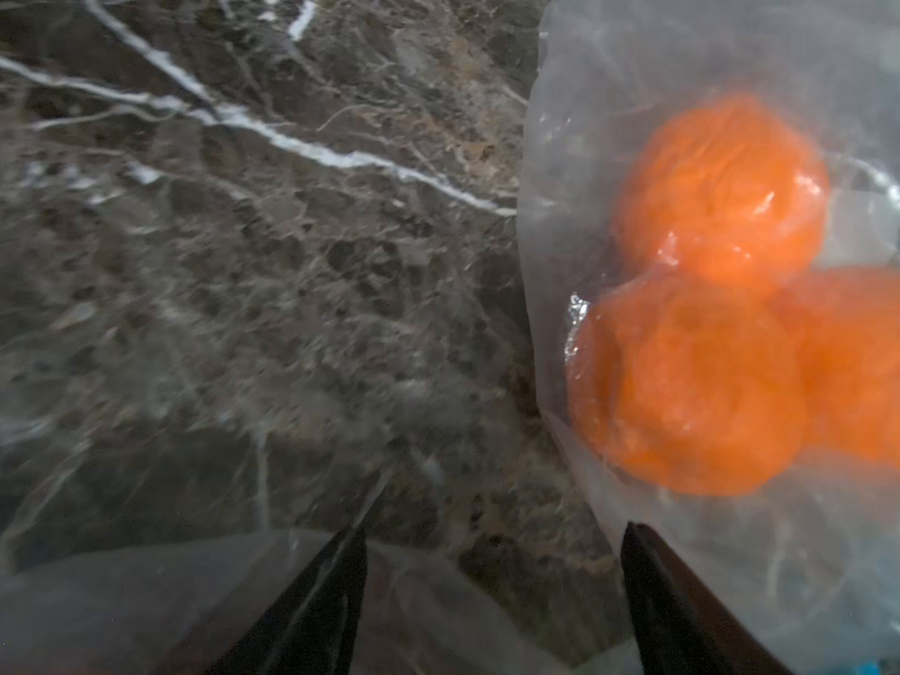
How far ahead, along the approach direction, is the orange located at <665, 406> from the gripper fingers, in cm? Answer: 3 cm
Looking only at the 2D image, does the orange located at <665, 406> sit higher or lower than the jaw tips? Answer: higher
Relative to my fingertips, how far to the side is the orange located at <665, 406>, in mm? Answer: right by 52 mm
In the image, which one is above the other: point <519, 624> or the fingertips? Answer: the fingertips
